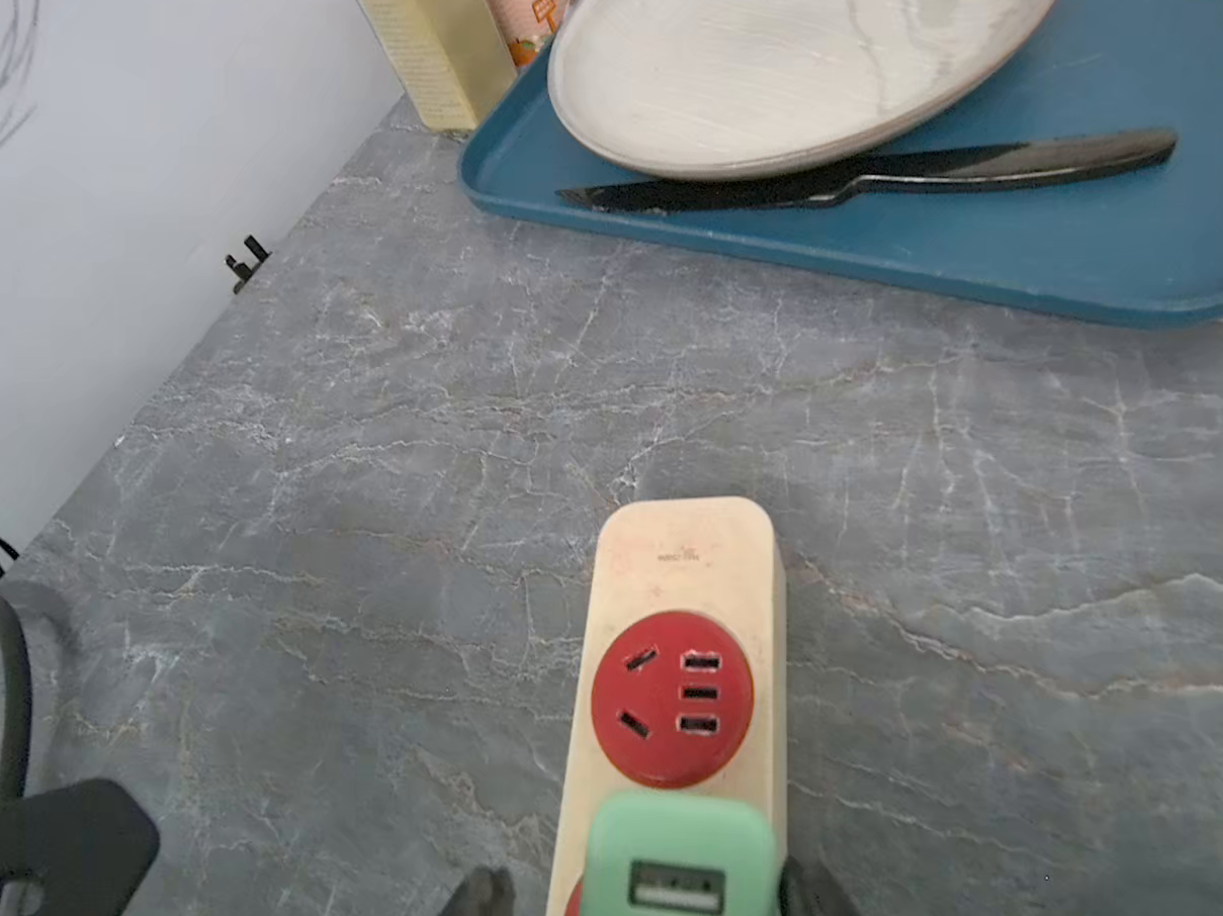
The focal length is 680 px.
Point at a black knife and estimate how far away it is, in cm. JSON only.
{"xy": [901, 175], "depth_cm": 23.6}
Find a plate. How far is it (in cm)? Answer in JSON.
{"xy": [798, 34], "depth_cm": 28.6}
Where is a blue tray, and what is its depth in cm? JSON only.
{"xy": [1163, 255], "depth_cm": 19.8}
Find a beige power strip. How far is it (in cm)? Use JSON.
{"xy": [681, 559], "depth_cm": 16.7}
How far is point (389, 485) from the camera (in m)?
0.247
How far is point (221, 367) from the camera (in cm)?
31.1
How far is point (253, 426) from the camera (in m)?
0.285
